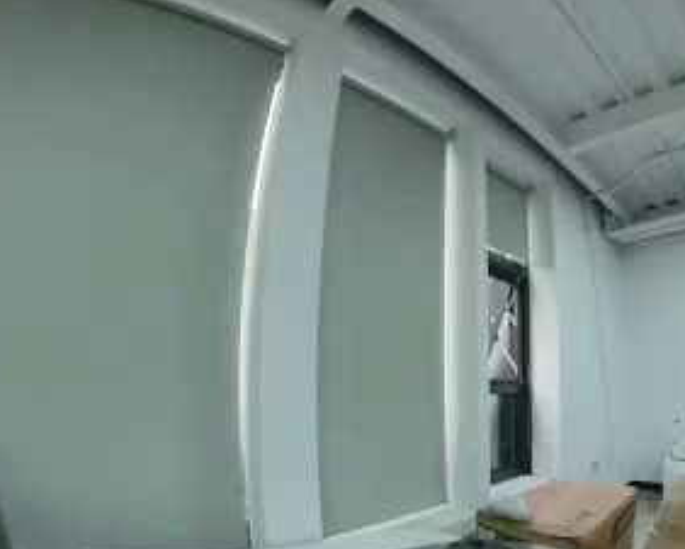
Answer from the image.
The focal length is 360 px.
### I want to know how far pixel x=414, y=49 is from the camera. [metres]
It's 1.900 metres away.

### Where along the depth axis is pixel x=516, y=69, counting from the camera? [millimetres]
Pixel x=516, y=69 sits about 1992 millimetres away.

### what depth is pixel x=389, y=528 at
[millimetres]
1376 millimetres or so.

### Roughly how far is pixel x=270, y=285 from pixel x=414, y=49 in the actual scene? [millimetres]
Roughly 1489 millimetres.

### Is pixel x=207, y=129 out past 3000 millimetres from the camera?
no

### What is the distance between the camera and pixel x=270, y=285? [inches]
It's about 51.2 inches away.

